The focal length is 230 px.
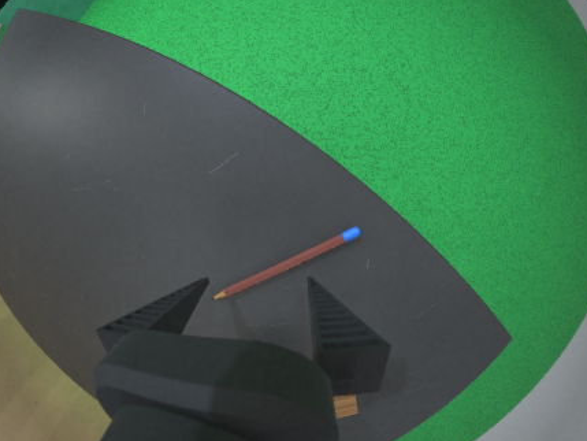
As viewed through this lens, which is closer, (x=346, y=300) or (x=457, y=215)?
(x=346, y=300)

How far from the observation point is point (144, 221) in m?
0.18

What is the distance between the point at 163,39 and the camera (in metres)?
0.71

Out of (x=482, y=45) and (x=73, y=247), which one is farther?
(x=482, y=45)

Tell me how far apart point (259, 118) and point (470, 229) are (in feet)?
3.81

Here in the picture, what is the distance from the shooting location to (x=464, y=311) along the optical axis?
0.664ft

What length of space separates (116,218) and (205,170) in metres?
0.10

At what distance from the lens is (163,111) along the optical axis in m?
0.16

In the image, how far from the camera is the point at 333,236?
0.18 meters

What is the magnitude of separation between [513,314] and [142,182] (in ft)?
6.72

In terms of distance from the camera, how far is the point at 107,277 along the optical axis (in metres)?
0.19

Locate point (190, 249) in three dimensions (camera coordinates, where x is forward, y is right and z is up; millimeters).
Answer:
(183, -87, -24)

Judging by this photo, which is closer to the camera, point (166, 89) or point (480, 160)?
point (166, 89)

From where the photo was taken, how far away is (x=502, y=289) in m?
0.99

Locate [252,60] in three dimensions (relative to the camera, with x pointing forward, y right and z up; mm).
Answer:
(762, -163, 627)

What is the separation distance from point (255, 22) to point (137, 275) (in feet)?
3.36

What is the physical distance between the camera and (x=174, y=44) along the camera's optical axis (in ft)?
2.38
